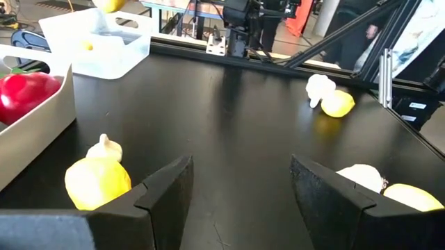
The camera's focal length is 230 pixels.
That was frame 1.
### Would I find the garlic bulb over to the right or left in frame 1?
Right.

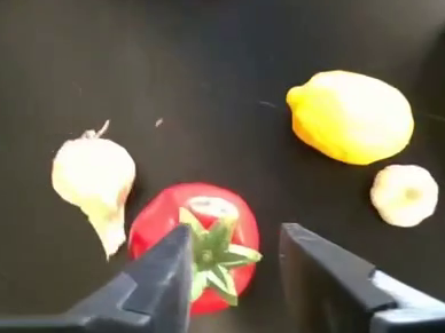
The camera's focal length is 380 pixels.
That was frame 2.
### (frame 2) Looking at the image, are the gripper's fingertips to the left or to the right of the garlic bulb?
Right.

